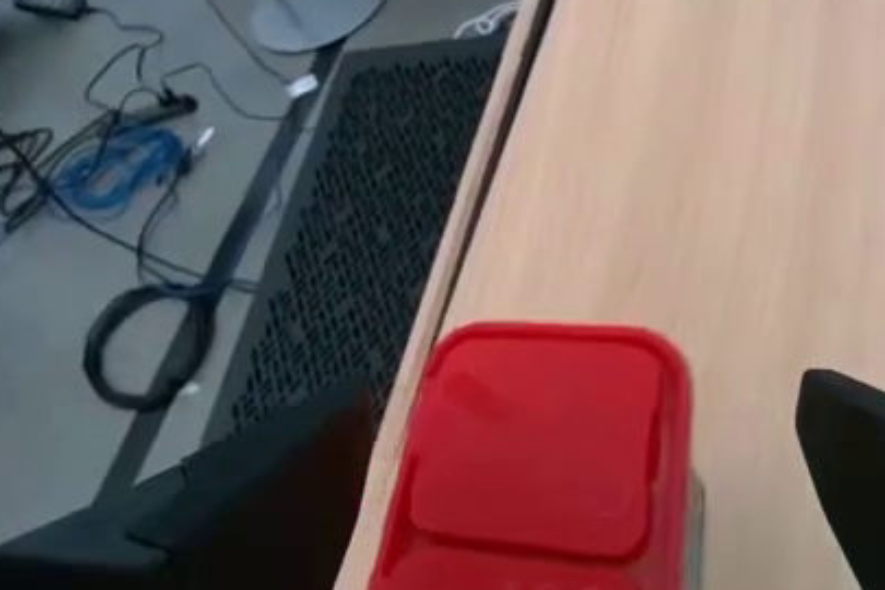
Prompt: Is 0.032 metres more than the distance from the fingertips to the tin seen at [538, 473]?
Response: yep

